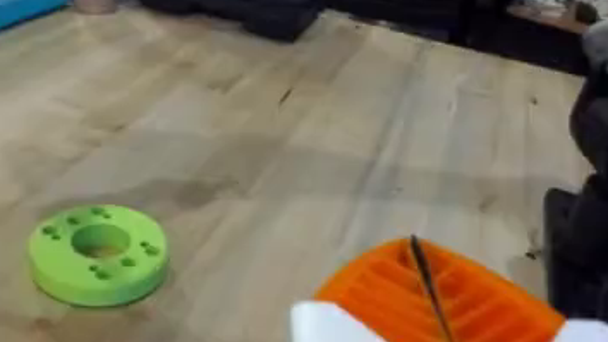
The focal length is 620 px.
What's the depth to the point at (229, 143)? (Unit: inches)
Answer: 23.3 inches
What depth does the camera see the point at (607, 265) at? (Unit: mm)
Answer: 478 millimeters
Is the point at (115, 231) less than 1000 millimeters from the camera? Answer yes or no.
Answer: yes
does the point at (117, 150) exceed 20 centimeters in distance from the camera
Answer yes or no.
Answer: yes
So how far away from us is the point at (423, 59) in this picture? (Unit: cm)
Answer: 89.3 centimeters
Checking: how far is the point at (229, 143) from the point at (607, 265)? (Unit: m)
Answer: 0.332 meters
